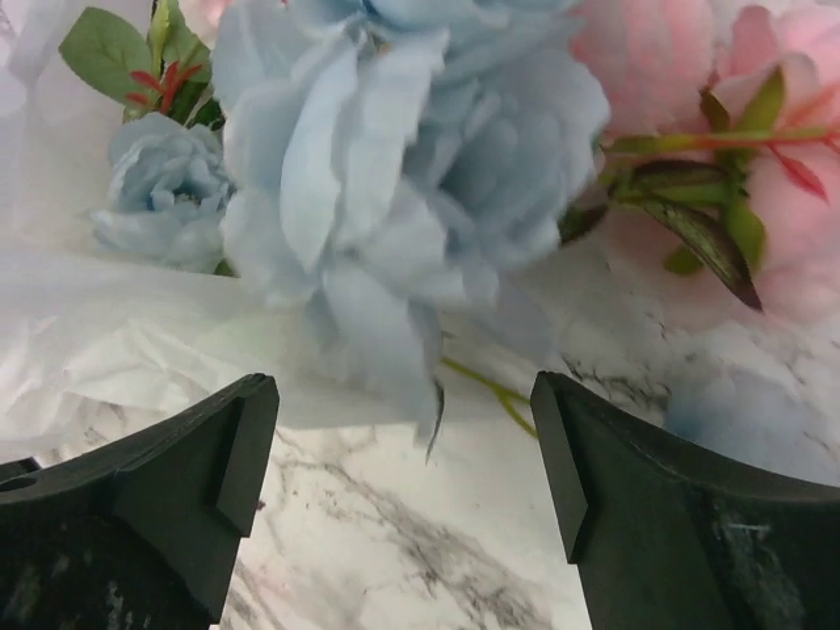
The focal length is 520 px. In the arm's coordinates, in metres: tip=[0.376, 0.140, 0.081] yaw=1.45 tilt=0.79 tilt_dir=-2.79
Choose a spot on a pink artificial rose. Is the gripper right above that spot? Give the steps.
Pink artificial rose: at (692, 302)
Where the gripper would land: (475, 341)
Error right in the picture ≈ 0.075 m
Error up in the picture ≈ 0.019 m
Picture right, in the arm's axes = (cos(yaw), sin(yaw)) = (cos(1.45), sin(1.45)) = (0.121, 0.993)
Picture up, in the arm's axes = (-sin(yaw), cos(yaw)) = (-0.993, 0.121)
Move = error right × picture right + error up × picture up = 0.075 × (0.121, 0.993) + 0.019 × (-0.993, 0.121) = (-0.010, 0.077) m
Target = tip + move = (0.376, 0.140) + (-0.010, 0.077) = (0.366, 0.217) m
Distance to move = √((-0.010)² + 0.077²) = 0.078 m
Lined up (within 0.02 m)? 0.078 ≥ 0.02, so no
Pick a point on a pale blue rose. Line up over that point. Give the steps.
Pale blue rose: at (171, 151)
Where the gripper would land: (475, 341)
Error right in the picture ≈ -0.085 m
Error up in the picture ≈ 0.071 m
Picture right, in the arm's axes = (cos(yaw), sin(yaw)) = (cos(1.45), sin(1.45)) = (0.121, 0.993)
Picture up, in the arm's axes = (-sin(yaw), cos(yaw)) = (-0.993, 0.121)
Move = error right × picture right + error up × picture up = -0.085 × (0.121, 0.993) + 0.071 × (-0.993, 0.121) = (-0.081, -0.076) m
Target = tip + move = (0.376, 0.140) + (-0.081, -0.076) = (0.295, 0.064) m
Distance to move = √((-0.081)² + (-0.076)²) = 0.111 m
Lined up already (within 0.02 m)? 0.111 ≥ 0.02, so no
